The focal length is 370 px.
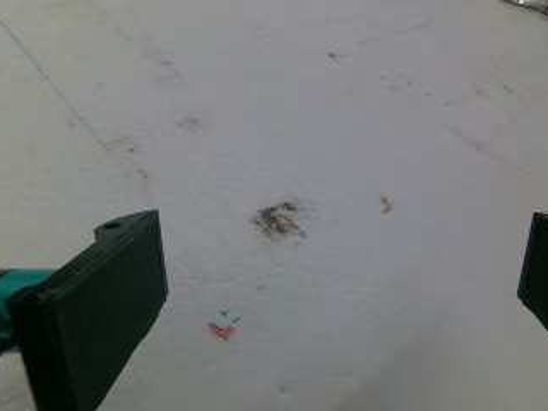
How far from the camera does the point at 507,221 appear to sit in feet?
0.612

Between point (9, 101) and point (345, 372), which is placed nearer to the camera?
point (345, 372)

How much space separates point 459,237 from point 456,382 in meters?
0.071

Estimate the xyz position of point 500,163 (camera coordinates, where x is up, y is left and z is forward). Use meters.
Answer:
(0.026, -0.140, 0.218)

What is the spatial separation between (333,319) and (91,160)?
0.405ft

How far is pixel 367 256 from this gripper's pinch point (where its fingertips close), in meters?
0.054

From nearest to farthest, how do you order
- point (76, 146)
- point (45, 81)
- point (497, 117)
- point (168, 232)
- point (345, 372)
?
point (345, 372), point (168, 232), point (76, 146), point (45, 81), point (497, 117)

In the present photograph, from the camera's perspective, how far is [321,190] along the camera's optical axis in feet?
0.587

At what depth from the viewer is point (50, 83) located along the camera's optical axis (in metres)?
0.196

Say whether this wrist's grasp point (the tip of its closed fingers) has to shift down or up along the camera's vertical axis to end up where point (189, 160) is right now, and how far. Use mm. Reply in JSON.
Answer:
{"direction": "up", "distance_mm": 28}

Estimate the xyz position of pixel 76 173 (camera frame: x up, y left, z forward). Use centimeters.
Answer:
(1.3, 8.3, 16.2)

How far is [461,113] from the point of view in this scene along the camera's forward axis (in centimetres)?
24.6

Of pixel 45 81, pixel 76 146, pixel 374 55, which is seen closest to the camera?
pixel 76 146

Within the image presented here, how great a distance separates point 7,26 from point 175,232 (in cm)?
17.3

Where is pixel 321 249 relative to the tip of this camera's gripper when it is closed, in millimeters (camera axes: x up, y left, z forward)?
(-12, -1, 46)

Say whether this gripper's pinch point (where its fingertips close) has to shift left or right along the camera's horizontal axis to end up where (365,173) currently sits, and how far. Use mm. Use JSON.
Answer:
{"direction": "right", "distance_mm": 29}

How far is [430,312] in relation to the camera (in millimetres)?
146

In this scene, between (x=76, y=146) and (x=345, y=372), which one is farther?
(x=76, y=146)

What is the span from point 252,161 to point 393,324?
3.86 inches

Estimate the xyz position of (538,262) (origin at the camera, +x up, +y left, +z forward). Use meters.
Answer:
(-0.014, -0.064, 0.085)

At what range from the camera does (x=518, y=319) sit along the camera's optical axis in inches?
5.91

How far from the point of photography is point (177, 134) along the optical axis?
0.614 feet

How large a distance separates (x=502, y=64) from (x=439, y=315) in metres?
0.274

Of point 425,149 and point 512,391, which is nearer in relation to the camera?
point 512,391

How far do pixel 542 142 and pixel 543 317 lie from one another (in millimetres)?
211

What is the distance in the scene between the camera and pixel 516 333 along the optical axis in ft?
0.478

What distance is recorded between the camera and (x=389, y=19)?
328 millimetres
